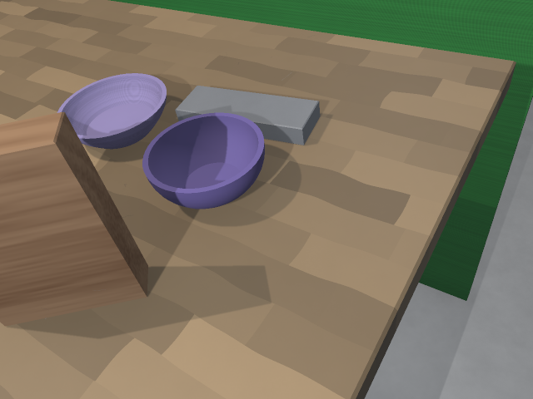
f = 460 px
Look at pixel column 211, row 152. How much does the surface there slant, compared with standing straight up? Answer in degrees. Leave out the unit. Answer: 44
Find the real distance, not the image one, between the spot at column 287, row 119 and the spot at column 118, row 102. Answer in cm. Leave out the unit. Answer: 17.1
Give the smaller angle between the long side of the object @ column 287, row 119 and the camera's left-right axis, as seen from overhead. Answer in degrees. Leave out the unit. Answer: 24
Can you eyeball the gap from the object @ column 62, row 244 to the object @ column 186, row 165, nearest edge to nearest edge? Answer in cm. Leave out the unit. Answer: 3.7
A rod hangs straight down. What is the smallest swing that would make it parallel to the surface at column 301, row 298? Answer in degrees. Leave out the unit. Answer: 90
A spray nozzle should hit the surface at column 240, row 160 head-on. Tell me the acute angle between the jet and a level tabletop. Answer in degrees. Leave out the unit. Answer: 46
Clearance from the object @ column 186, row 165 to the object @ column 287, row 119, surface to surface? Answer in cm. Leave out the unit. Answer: 1.9
